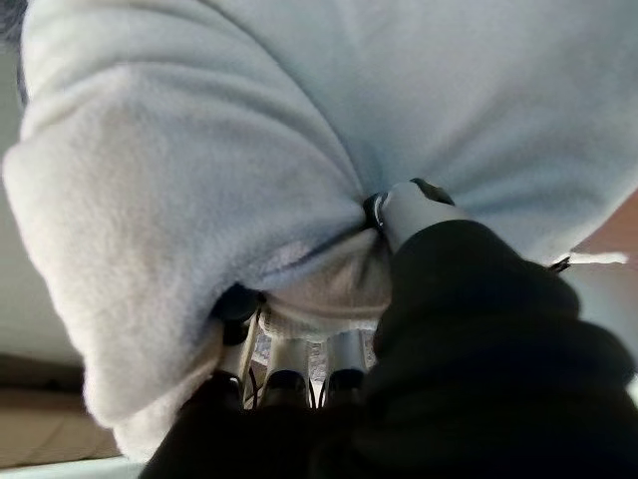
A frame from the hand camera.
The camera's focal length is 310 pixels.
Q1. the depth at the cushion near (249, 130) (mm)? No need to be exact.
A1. 89

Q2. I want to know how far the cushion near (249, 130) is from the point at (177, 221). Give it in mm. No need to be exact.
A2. 34

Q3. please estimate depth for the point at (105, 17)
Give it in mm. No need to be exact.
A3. 84

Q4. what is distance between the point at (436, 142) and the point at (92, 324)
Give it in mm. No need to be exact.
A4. 120

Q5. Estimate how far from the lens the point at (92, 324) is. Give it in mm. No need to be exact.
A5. 75

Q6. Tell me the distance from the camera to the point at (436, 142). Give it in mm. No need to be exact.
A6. 113

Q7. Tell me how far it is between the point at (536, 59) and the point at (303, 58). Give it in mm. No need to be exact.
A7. 82

